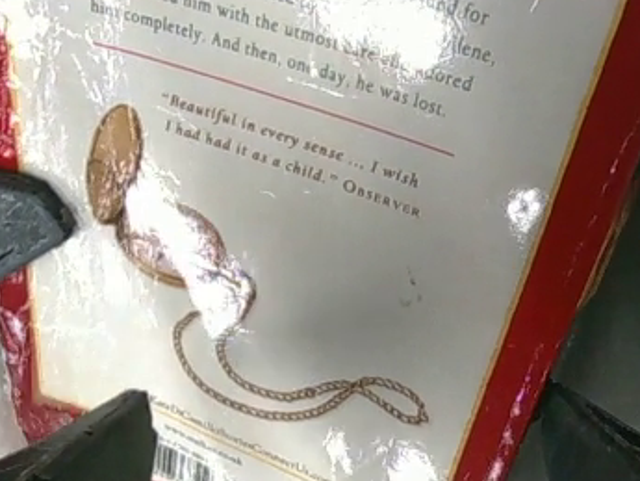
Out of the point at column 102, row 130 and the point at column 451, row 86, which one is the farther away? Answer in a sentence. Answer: The point at column 102, row 130 is the more distant one.
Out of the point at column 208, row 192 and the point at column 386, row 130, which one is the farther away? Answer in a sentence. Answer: The point at column 208, row 192 is the more distant one.
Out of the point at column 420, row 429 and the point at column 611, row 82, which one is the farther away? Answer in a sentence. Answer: The point at column 420, row 429 is the more distant one.
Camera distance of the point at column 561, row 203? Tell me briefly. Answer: Somewhere near 11.6 centimeters.
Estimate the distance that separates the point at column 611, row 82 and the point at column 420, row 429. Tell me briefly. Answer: 7.6 centimeters
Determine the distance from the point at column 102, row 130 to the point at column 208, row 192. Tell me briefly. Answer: 2.6 centimeters or so.
